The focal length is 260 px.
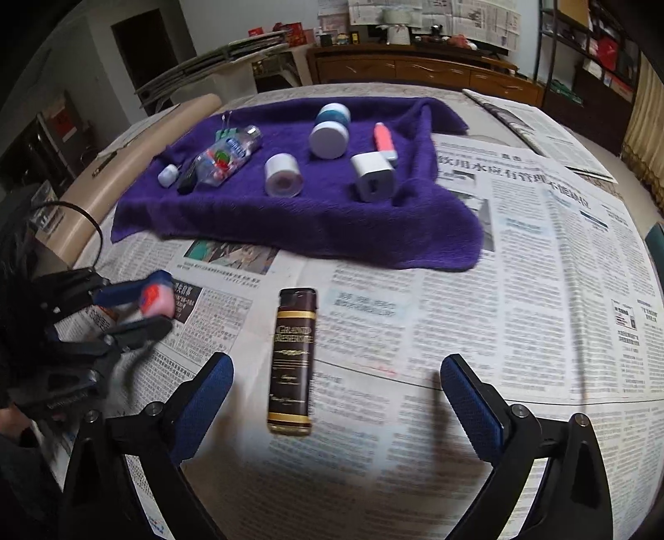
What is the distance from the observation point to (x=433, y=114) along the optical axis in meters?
0.225

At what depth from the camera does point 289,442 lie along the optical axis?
11.0 centimetres

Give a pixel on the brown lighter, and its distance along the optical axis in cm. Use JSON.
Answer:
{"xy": [293, 359], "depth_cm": 12.3}

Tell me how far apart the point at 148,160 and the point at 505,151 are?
0.560m

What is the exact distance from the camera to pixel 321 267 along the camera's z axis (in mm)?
163

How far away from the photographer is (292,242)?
0.540ft

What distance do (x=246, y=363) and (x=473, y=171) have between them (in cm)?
24.5

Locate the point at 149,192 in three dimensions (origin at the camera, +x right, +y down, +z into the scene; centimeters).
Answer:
(-23.6, -11.5, 24.2)

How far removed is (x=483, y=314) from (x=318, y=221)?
111 mm

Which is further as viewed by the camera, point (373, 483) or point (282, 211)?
point (282, 211)

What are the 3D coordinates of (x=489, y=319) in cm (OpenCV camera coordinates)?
(8.9, 2.1, 12.9)

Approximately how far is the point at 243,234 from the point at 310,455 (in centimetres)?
14.8

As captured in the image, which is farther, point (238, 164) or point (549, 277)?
point (238, 164)

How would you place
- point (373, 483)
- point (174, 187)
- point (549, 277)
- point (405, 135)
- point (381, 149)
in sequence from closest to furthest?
point (373, 483), point (549, 277), point (381, 149), point (405, 135), point (174, 187)

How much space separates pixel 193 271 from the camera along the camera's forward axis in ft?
0.582

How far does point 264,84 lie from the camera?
163.0cm

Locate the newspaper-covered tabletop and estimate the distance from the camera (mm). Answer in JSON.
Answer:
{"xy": [519, 316], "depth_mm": 126}

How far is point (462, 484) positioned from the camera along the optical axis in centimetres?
8.6

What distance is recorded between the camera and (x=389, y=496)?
0.293ft
